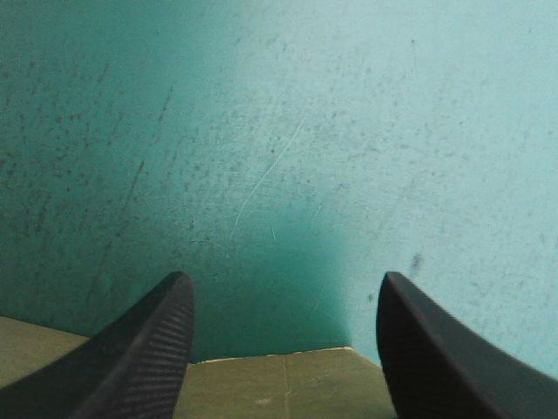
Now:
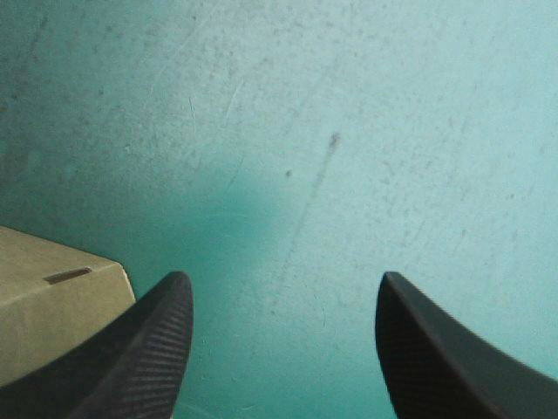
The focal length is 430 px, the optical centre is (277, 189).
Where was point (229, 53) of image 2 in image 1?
[307, 182]
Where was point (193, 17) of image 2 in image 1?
[273, 152]
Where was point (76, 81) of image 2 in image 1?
[170, 217]
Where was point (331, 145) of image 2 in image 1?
[414, 266]
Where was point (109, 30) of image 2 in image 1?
[198, 169]
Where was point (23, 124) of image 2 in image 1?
[124, 259]
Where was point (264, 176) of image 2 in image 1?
[345, 300]
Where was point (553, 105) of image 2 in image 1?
out of view
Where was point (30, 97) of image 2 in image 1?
[131, 234]
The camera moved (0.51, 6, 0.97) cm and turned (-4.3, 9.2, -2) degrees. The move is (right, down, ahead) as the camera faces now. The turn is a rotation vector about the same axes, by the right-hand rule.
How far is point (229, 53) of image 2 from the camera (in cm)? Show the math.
In image 1: (307, 182)
Lens distortion: small
With the camera's turn undone = (307, 182) rotated by (4.3, -9.2, 2) degrees = (239, 149)
Disparity in y = 149 − 53 = 96 px
Pixels from centre = 149 − 189 = -40 px
Depth = (focal length × move down − pixels from centre × move ahead) ÷ disparity = (430 × 6 − (-40) × 0.97) ÷ 96 = (2580 − (-38.8)) ÷ 96 = 2618.8 ÷ 96 = 27.3 cm
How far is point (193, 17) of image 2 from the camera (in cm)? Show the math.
In image 1: (273, 152)
Lens distortion: small
With the camera's turn undone = (273, 152) rotated by (4.3, -9.2, 2) degrees = (205, 117)
Disparity in y = 117 − 17 = 100 px
Pixels from centre = 117 − 189 = -72 px
Depth = (focal length × move down − pixels from centre × move ahead) ÷ disparity = (430 × 6 − (-72) × 0.97) ÷ 100 = (2580 − (-69.84)) ÷ 100 = 2649.84 ÷ 100 = 26.5 cm
